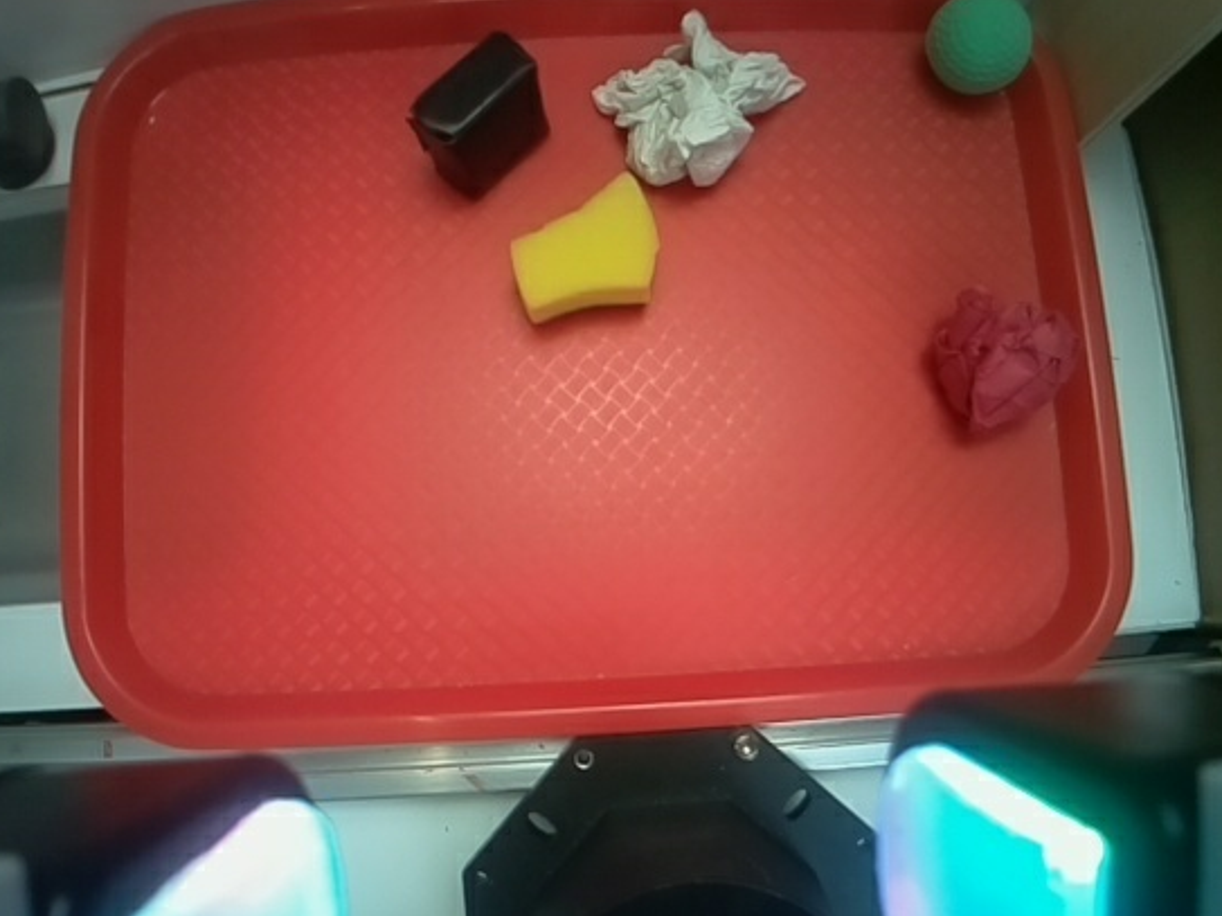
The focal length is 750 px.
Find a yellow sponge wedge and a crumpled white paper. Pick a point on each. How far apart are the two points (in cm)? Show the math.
Yellow sponge wedge: pixel (588, 255), depth ~ 26.4 cm
Crumpled white paper: pixel (689, 100), depth ~ 26.2 cm
Difference in the image plane ~ 6.8 cm
Depth difference = 26.4 - 26.2 = 0.2 cm
Straight-line distance = sqrt(difference in the image plane**2 + depth difference**2) = sqrt(6.8**2 + 0.2**2) = 6.8 cm
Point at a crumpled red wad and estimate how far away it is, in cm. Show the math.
Position in the image: (1002, 361)
Edges: (939, 392), (1057, 313)
Apparent span = sqrt((1057 - 939)**2 + (392 - 313)**2) = 142 px
True span ~ 4.8 cm
Depth = focal length * true span / apparent span = 750 * 4.8 / 142 = 25.4 cm
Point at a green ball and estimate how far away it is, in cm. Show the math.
Position in the image: (980, 41)
Edges: (926, 42), (1034, 42)
Apparent span = 1034 - 926 = 108 px
True span ~ 4.3 cm
Depth = focal length * true span / apparent span = 750 * 4.3 / 108 = 29.9 cm
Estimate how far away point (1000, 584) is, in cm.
28.8
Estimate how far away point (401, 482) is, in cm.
28.6
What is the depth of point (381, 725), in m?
0.267
